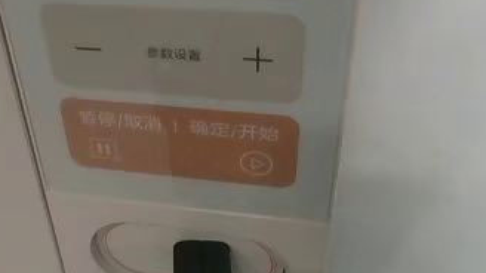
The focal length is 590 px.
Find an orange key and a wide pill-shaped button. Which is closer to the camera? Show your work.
Orange key: pixel (180, 143), depth ≈ 14.3 cm
Wide pill-shaped button: pixel (129, 252), depth ≈ 17.2 cm
Compare the depths: 14.3 < 17.2
Closer: orange key
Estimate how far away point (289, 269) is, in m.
0.160
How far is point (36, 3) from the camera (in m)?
0.130
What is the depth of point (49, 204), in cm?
16.6
